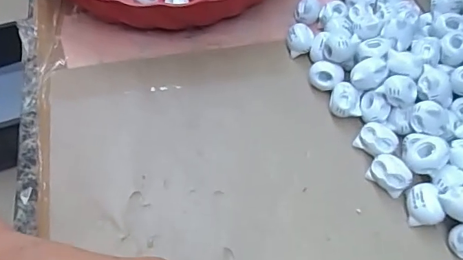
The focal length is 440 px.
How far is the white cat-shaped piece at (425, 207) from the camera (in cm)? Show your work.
Edge pixels: (425, 182), (425, 226)
Actual size ~ 2.7 cm
Size in pixels = 226 - 182 = 44 px
Depth = focal length * actual size / size in pixels = 440 * 2.7 / 44 = 27.0 cm
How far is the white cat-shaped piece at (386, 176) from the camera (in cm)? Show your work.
Edge pixels: (372, 160), (409, 187)
Actual size ~ 3.0 cm
Size in pixels = sqrt((409 - 372)**2 + (187 - 160)**2) = 46 px
Depth = focal length * actual size / size in pixels = 440 * 3.0 / 46 = 28.7 cm
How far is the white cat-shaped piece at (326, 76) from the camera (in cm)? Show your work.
Edge pixels: (308, 76), (344, 76)
Actual size ~ 2.8 cm
Size in pixels = 344 - 308 = 36 px
Depth = focal length * actual size / size in pixels = 440 * 2.8 / 36 = 34.2 cm
